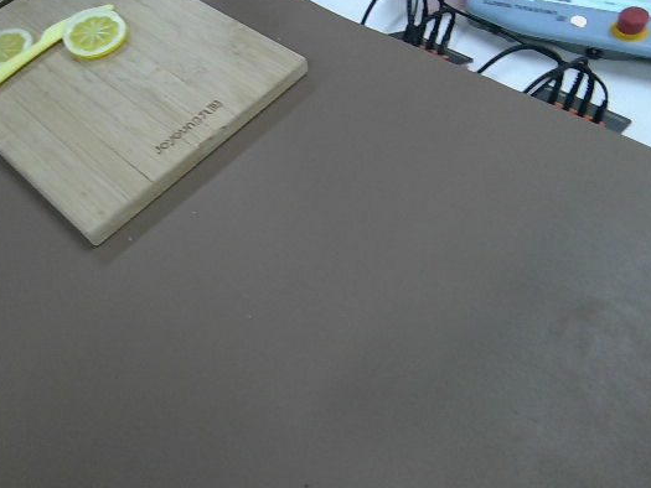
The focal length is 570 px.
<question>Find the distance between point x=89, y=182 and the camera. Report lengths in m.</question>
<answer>It's 0.447 m away.</answer>
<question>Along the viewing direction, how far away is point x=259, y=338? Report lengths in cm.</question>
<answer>Somewhere near 38.3 cm.</answer>
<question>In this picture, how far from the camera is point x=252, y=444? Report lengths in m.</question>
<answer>It's roughly 0.347 m from the lens.</answer>
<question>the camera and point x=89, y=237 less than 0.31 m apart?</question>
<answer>No.</answer>
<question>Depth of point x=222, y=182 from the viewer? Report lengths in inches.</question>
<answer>Its depth is about 17.9 in.</answer>
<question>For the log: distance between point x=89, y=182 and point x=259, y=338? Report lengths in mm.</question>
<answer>About 193 mm.</answer>
